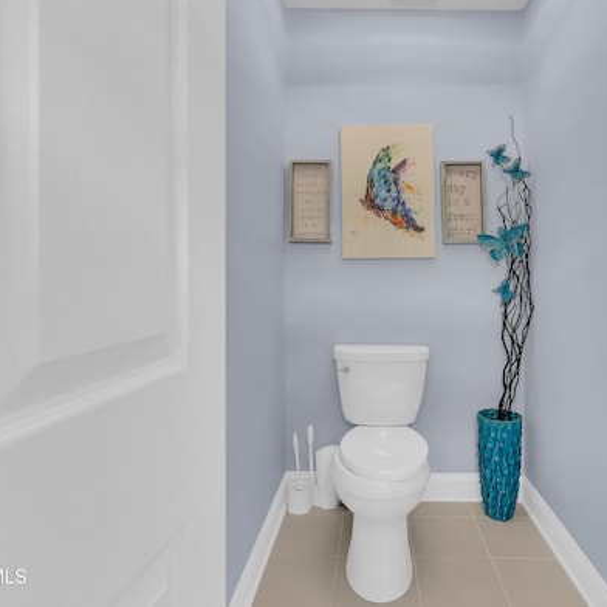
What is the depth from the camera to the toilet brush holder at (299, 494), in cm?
214.8
